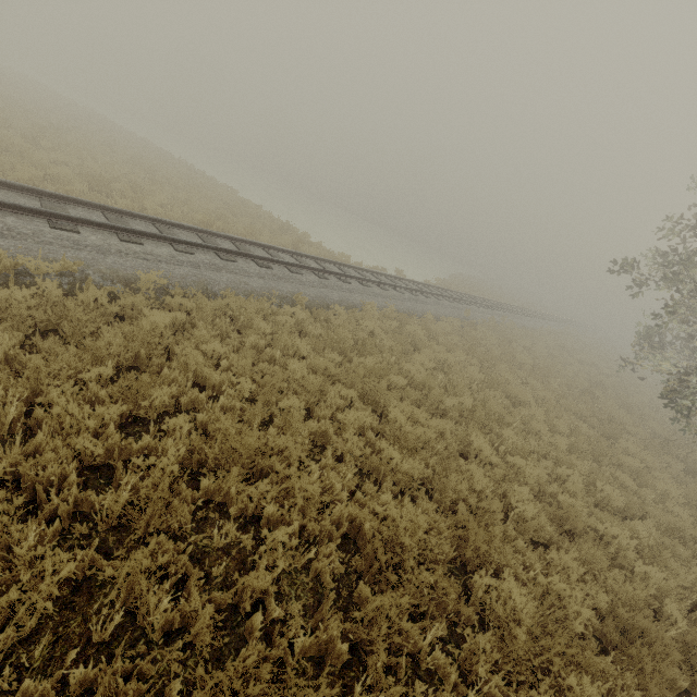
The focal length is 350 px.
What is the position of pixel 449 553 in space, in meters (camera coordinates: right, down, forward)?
(1.29, 2.63, 4.47)

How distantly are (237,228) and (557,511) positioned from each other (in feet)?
49.7

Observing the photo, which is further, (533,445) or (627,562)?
(533,445)

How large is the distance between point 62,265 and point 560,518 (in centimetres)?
1021

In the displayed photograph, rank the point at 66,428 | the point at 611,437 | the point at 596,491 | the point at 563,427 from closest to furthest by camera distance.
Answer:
1. the point at 66,428
2. the point at 596,491
3. the point at 563,427
4. the point at 611,437

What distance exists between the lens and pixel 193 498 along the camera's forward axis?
3957mm

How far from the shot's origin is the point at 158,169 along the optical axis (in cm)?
2109

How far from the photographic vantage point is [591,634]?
4.52 metres

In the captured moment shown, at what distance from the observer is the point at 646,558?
6184 millimetres

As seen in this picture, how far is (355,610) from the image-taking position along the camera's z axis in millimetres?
3701

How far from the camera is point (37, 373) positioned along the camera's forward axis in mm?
4156

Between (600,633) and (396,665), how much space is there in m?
3.21

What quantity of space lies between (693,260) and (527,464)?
9.03 m

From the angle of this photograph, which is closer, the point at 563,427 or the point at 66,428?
the point at 66,428

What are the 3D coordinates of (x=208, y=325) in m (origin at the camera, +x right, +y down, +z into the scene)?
(-2.84, -0.48, 7.07)

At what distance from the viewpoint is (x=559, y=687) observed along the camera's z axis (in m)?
3.62

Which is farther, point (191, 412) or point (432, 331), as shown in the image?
point (432, 331)

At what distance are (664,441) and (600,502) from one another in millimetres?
7524

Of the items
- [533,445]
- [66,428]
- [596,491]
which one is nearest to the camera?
[66,428]

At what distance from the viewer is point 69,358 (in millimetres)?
4680
